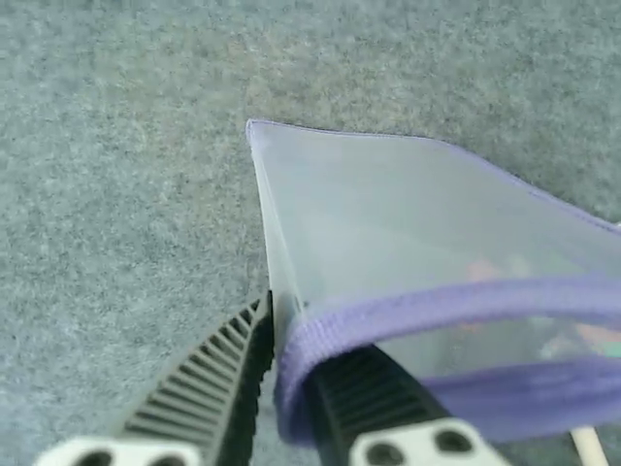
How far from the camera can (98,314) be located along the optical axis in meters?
0.28

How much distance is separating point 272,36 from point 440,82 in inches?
4.76

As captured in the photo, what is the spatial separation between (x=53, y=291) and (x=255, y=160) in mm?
154

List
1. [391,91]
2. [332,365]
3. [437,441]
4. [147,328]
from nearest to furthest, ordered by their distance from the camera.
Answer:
[437,441]
[332,365]
[147,328]
[391,91]

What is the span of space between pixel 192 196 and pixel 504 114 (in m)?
0.21

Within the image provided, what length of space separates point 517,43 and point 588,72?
50 millimetres

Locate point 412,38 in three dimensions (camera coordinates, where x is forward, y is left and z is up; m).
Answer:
(0.304, -0.072, 0.135)

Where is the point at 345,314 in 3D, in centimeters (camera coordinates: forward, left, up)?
(9.4, -0.8, -1.7)

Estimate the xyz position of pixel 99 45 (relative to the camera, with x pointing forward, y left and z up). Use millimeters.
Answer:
(316, 150, 135)

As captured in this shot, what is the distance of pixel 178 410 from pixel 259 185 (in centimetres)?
21.2

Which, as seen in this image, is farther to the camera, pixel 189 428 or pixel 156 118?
pixel 156 118

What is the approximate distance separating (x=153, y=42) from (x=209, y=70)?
4.7 cm

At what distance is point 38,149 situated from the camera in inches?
11.90

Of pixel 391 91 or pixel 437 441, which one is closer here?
pixel 437 441

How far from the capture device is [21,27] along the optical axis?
0.32 meters

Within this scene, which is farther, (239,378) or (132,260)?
(132,260)

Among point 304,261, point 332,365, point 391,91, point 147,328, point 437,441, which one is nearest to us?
point 437,441

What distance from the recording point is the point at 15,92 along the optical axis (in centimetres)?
31.2

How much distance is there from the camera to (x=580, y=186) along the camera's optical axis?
0.28m

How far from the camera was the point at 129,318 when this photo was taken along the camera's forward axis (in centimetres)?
27.6

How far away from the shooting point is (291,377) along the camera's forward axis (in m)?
0.10

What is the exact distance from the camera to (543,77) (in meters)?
0.29

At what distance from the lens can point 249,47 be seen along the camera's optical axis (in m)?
0.31
